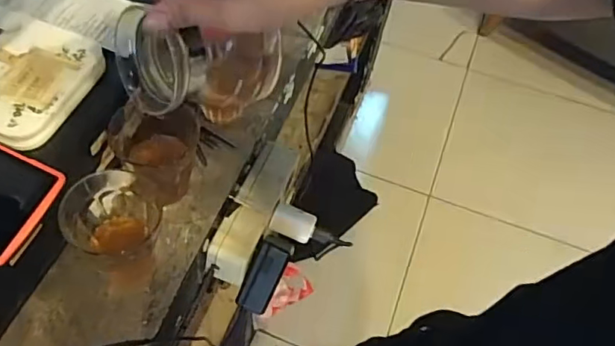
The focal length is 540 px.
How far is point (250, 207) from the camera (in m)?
0.538
